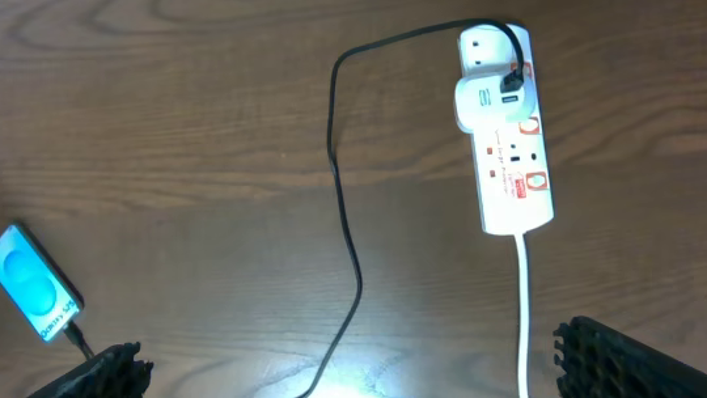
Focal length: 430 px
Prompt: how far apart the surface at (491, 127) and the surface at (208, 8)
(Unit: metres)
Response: roughly 0.353 metres

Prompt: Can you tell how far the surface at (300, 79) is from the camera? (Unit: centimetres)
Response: roughly 47.8 centimetres

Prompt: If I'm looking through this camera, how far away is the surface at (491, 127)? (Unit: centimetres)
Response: roughly 41.7 centimetres

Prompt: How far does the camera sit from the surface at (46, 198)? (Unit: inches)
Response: roughly 20.3 inches

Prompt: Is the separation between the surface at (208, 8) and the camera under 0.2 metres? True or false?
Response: false

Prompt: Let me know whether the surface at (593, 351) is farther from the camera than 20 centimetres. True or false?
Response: false

